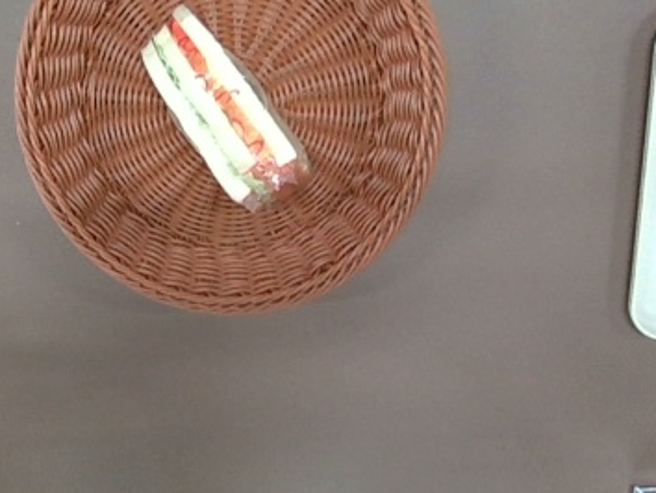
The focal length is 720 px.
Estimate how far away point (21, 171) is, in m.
0.56
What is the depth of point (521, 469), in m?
0.65
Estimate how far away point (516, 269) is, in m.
0.58
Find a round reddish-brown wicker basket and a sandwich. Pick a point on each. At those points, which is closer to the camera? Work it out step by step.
Round reddish-brown wicker basket: pixel (95, 206), depth: about 53.4 cm
Sandwich: pixel (225, 106), depth: about 44.5 cm
Depths: 44.5 < 53.4
Closer: sandwich
